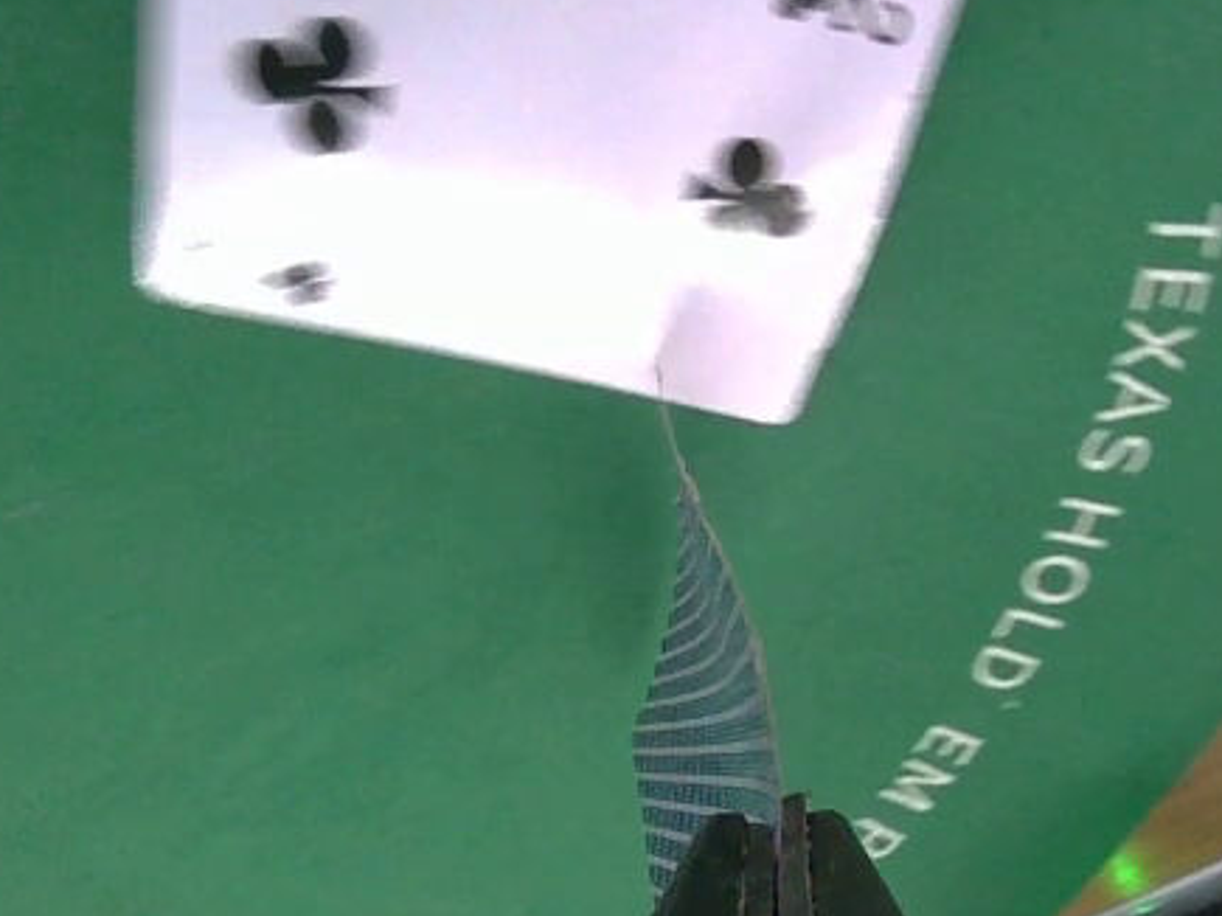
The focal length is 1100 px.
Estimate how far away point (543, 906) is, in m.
0.200
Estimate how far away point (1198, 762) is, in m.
0.212
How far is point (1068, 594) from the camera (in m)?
0.186
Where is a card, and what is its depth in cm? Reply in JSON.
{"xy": [501, 102], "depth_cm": 13.3}
